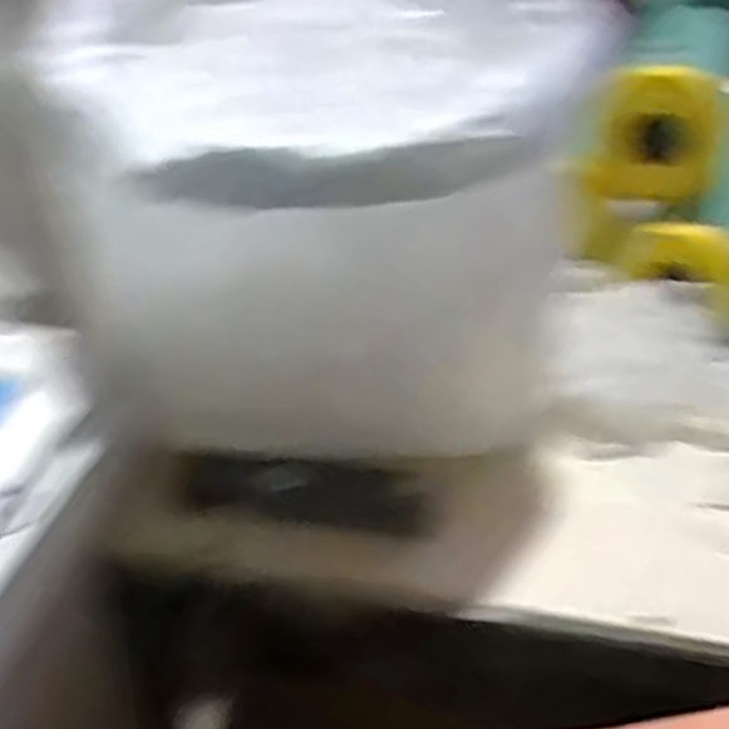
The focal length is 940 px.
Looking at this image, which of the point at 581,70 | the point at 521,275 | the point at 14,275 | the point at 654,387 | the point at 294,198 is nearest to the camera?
the point at 294,198

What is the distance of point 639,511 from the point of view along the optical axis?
0.797 m

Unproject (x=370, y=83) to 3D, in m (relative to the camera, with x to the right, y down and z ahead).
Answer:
(0.005, -0.209, 0.698)

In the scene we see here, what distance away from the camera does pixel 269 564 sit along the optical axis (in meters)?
0.741

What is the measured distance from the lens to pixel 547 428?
0.865 m

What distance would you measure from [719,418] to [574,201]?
26.9 centimetres

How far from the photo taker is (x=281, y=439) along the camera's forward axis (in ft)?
2.659

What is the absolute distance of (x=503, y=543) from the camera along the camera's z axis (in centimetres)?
79.2

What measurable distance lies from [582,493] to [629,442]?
98mm

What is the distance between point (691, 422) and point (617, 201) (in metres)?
0.260

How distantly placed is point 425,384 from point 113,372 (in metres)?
0.260

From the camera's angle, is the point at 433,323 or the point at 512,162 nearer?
the point at 512,162

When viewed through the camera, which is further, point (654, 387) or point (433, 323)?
point (654, 387)

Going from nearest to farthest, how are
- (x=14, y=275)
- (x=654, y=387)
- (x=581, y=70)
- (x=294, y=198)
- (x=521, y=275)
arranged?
(x=294, y=198), (x=521, y=275), (x=581, y=70), (x=654, y=387), (x=14, y=275)

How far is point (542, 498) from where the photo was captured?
80.7 cm

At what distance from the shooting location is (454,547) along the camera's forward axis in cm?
78.3

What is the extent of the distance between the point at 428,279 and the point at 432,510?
22.1cm

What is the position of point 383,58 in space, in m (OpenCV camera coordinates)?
(0.014, -0.223, 0.684)

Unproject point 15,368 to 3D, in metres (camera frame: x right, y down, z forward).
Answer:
(-0.272, 0.003, 0.724)

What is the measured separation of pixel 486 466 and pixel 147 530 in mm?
287

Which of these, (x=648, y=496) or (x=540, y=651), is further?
(x=648, y=496)

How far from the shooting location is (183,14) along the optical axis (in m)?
0.718

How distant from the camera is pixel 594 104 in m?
0.810
